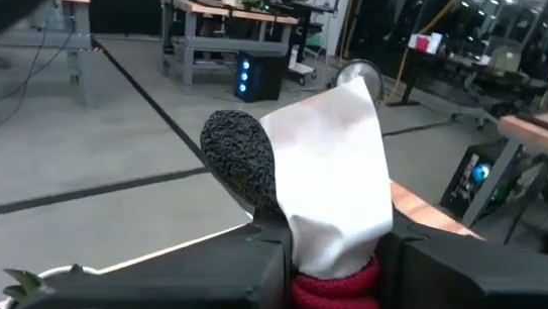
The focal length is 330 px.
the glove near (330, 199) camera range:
0.084 metres.
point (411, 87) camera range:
4.166 metres.
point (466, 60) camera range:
3.630 metres.
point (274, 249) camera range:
0.059 metres.
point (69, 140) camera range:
2.181 metres.
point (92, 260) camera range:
1.390 metres.
